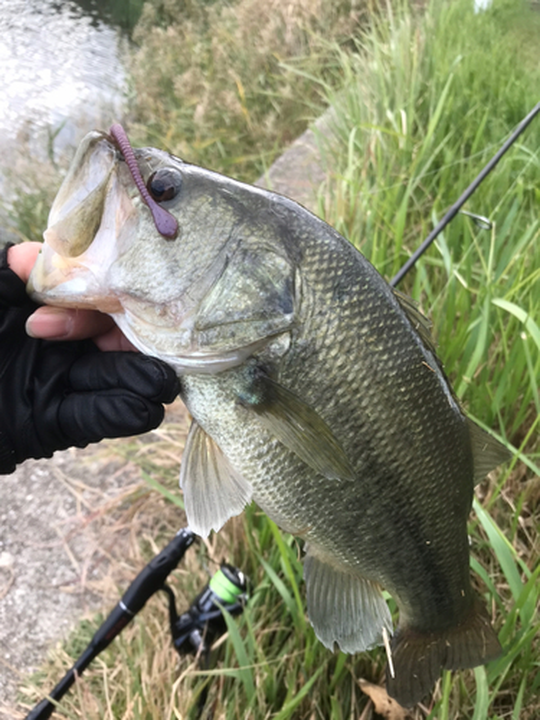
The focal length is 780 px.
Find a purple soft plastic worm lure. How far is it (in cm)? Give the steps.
Position in the image: (156, 210)
Edges: (113, 126), (172, 239)
Apparent size = sqrt((172 - 113)**2 + (239 - 126)**2) = 127 px
True size ~ 8.3 cm
Distance = focal length * true size / apparent size = 780 * 8.3 / 127 = 51.0 cm
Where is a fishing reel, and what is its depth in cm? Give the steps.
Position in the image: (208, 611)
Edges: (176, 648), (241, 570)
Apparent size = sqrt((241 - 176)**2 + (648 - 570)**2) = 102 px
True size ~ 9.2 cm
Distance = focal length * true size / apparent size = 780 * 9.2 / 102 = 70.4 cm
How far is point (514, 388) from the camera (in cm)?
76.3
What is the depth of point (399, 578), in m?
0.572
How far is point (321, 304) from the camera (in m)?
0.507
